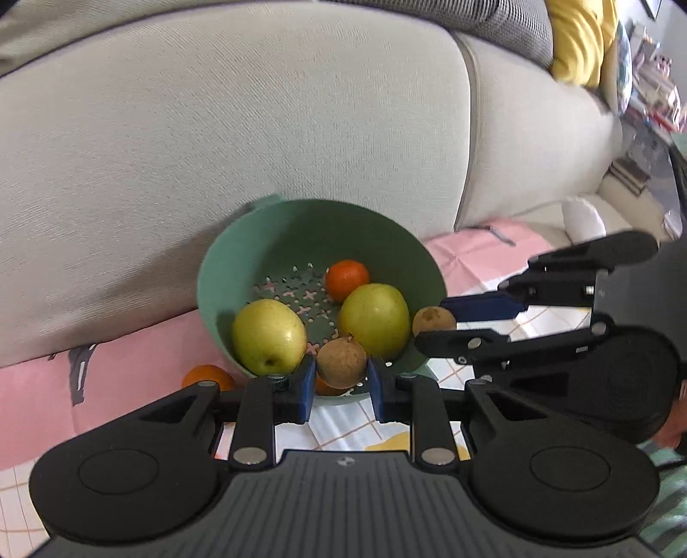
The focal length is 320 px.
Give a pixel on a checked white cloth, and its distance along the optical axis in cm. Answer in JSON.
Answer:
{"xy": [343, 424], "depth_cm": 24.4}

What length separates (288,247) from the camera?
1.039ft

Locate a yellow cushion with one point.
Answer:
[579, 38]

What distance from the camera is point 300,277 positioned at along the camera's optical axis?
332mm

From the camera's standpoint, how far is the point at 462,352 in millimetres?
147

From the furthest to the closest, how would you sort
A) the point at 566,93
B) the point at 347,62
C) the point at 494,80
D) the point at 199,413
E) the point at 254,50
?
the point at 566,93 → the point at 494,80 → the point at 347,62 → the point at 254,50 → the point at 199,413

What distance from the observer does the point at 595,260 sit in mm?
131

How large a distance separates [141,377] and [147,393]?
18mm

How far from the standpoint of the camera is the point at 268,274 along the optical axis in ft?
1.041

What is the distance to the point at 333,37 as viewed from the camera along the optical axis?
252 millimetres

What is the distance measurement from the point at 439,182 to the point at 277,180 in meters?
0.225

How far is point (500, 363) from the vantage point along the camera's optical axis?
0.122 metres

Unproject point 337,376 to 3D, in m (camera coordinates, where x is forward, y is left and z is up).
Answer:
(0.145, 0.004, -0.042)

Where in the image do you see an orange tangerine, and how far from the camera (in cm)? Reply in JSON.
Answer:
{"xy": [347, 279], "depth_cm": 29.7}

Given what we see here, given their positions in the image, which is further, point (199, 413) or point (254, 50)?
point (254, 50)

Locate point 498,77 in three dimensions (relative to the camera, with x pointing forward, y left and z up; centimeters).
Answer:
(36.9, -23.1, 31.9)

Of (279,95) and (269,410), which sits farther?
(279,95)

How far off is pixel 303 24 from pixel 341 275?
26.0 cm

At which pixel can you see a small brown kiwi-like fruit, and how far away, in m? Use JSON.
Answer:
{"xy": [342, 363], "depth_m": 0.145}

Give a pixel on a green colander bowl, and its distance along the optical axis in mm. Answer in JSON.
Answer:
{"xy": [300, 231], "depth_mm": 312}

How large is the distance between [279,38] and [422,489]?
1.094 ft

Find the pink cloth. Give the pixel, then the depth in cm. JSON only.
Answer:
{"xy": [128, 365], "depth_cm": 24.4}

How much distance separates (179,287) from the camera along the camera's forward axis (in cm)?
28.9
